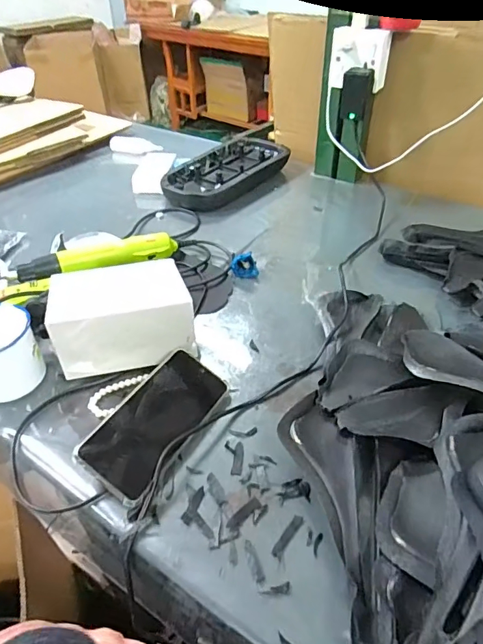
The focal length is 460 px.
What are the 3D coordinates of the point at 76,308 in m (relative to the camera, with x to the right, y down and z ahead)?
(-0.182, -0.015, 0.508)

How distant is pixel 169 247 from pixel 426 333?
0.395 metres

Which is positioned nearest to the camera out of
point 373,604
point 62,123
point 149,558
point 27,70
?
point 373,604

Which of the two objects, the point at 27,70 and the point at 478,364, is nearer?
the point at 478,364

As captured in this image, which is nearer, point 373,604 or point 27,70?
point 373,604

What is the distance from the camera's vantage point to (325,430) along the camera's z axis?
457 mm

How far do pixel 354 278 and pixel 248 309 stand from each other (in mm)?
182

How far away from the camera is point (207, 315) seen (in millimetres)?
631

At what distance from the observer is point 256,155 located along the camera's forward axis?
1.001m

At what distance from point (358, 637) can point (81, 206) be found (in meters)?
0.847

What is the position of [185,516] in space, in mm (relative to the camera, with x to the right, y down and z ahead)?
(-51, 177, 420)

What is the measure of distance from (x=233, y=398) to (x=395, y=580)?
23.8cm

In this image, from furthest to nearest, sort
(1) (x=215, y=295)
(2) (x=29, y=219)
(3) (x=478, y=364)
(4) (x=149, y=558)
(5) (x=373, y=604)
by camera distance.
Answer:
(2) (x=29, y=219), (1) (x=215, y=295), (3) (x=478, y=364), (4) (x=149, y=558), (5) (x=373, y=604)

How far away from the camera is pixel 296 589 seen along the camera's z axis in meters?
0.372

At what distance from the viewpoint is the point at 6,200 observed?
3.024 ft

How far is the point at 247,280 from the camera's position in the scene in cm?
70.3

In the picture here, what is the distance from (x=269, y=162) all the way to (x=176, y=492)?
0.723 metres

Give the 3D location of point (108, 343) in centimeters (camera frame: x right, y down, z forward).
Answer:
(-15.3, 2.4, 52.9)

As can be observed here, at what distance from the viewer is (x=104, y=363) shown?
54.4 centimetres

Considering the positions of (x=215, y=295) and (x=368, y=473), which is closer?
(x=368, y=473)

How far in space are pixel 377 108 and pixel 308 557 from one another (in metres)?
0.816

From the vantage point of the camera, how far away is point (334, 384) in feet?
1.630

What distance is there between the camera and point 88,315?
50.4 centimetres
